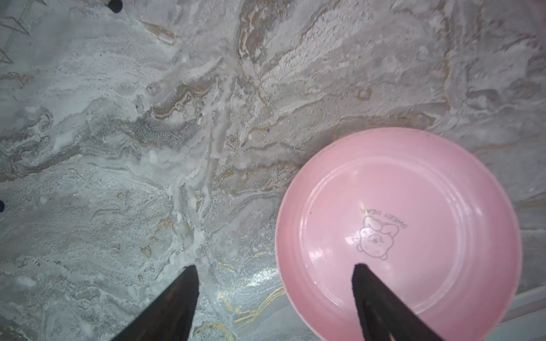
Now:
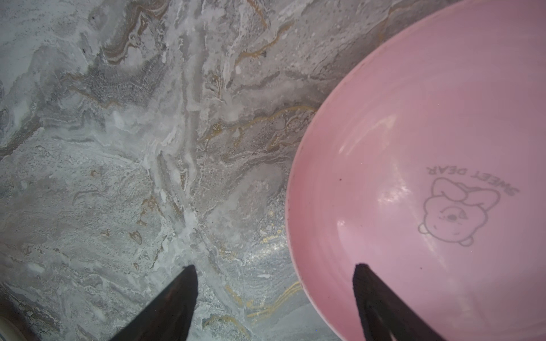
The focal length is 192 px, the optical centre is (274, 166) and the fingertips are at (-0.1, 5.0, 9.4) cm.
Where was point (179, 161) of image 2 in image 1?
[198, 192]
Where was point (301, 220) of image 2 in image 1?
[285, 238]
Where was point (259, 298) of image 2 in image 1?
[247, 304]
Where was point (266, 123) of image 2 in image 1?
[265, 172]
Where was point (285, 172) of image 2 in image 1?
[275, 206]
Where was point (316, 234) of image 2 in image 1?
[293, 249]
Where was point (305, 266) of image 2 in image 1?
[286, 273]
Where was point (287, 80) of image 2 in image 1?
[281, 147]
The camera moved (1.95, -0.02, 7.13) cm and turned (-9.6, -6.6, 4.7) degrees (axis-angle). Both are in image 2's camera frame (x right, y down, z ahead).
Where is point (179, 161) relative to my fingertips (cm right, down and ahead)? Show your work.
Match in image 1: (198, 192)
Lens distortion: small
With the camera's turn undone = (198, 192) rotated by (9.6, 6.6, -4.7) degrees = (224, 164)
Disparity in x = 224 − 179 = 45 px
Pixels from centre = 224 − 274 = -50 px
Depth = (focal length × move right − pixels from centre × move ahead) / disparity = (192 × 1.95 − (-50) × 7.13) / 45 = (374.4 − (-356.5)) / 45 = 730.9 / 45 = 16.2 cm
Right of the camera = (x − centre x) × depth / focal length = (179 − 274) × 16.2 / 192 = -8.0 cm
Down from the camera = (y − centre y) × depth / focal length = (161 − 166) × 16.2 / 192 = -0.4 cm
From the fingertips = (right, down, depth) − fingertips = (-8.0, -0.4, 16.2) − (-0.1, 5.0, 9.4) = (-7.9, -5.4, 6.8) cm
If I closed now, would that point be between the fingertips? no
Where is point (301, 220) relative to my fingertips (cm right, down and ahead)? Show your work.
Match in image 1: (285, 238)
Lens distortion: small, but non-square pixels can throw off triangulation
Depth by eye ≈ 12.4 cm
Right of the camera ≈ 1.7 cm
Down from the camera ≈ 3.3 cm
From the fingertips = (right, down, depth) − fingertips = (1.7, 3.3, 12.4) − (-0.1, 5.0, 9.4) = (1.8, -1.7, 3.0) cm
If I closed now, would that point be between the fingertips? no
